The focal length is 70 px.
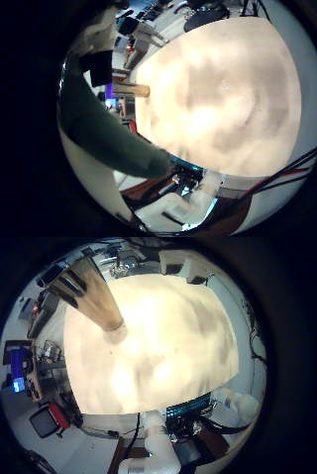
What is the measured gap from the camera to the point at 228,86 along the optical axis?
0.826 feet

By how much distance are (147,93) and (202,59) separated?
1.503 feet

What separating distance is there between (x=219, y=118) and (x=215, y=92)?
0.104 metres

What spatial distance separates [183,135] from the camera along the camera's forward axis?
1.182 feet

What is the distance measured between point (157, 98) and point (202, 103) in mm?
332

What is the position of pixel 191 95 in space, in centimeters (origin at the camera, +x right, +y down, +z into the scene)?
(0.6, -4.1, 33.6)

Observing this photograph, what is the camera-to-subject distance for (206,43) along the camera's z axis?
0.952ft

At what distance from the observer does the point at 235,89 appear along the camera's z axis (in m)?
0.239

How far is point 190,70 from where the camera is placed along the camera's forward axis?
339 mm

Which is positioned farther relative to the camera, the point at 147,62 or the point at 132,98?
the point at 132,98

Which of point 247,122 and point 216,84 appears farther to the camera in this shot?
point 216,84

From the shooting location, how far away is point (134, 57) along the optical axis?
7.403 feet

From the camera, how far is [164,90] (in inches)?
17.39

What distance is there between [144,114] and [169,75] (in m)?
0.435

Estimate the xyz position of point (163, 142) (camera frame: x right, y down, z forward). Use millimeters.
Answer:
(-189, 265, 458)

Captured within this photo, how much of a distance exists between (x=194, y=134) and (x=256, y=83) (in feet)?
1.075

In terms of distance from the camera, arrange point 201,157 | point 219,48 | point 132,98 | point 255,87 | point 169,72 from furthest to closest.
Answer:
point 132,98 → point 169,72 → point 201,157 → point 219,48 → point 255,87

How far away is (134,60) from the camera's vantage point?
2422 millimetres

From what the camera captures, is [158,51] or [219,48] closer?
[219,48]

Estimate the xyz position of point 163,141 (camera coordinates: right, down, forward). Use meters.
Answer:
(-0.188, 0.256, 0.456)

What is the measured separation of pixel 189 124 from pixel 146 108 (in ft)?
1.461

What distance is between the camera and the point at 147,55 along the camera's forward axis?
6.831 feet

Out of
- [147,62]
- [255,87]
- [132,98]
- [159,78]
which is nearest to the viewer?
[255,87]
